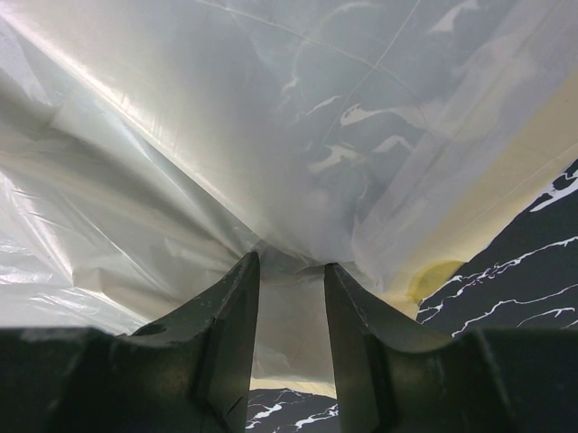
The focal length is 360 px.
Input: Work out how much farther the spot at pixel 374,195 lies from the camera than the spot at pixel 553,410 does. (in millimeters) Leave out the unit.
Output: 101
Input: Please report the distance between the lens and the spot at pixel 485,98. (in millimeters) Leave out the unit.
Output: 106
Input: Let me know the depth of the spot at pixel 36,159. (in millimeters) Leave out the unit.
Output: 119
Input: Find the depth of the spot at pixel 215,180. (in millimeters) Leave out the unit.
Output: 126
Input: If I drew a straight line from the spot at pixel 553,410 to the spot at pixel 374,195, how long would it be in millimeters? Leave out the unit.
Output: 104
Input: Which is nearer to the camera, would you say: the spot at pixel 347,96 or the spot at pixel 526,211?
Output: spot at pixel 347,96
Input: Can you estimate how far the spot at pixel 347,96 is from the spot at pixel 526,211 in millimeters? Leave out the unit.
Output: 86
